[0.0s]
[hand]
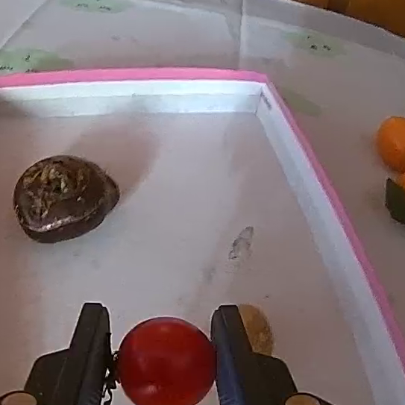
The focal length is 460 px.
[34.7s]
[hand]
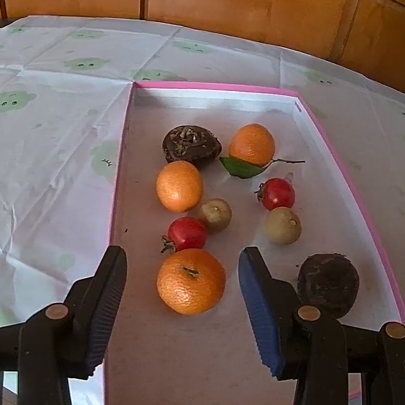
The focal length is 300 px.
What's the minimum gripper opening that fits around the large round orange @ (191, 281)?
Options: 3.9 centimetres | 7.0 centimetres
3.9 centimetres
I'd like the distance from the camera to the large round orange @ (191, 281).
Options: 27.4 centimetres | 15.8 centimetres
15.8 centimetres
